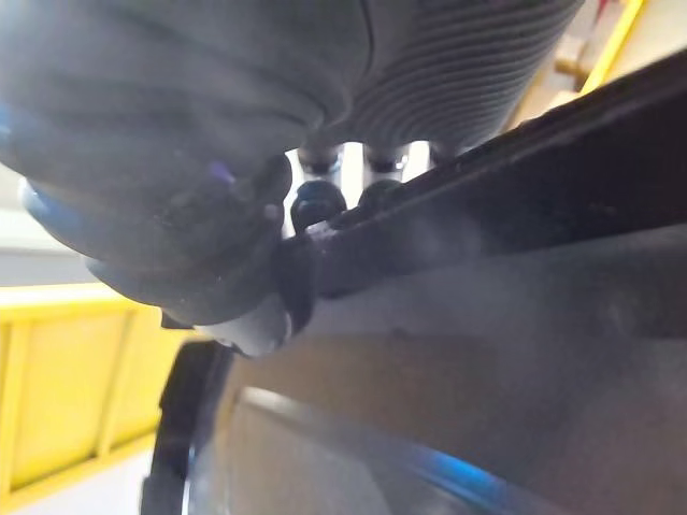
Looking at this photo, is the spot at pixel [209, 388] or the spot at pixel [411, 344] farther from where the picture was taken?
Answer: The spot at pixel [209, 388] is further.
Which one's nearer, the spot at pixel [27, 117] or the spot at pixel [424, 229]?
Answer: The closer one is the spot at pixel [27, 117].
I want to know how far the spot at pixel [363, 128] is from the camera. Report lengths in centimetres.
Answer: About 7.3 centimeters from the camera.
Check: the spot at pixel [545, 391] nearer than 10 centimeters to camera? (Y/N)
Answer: Y
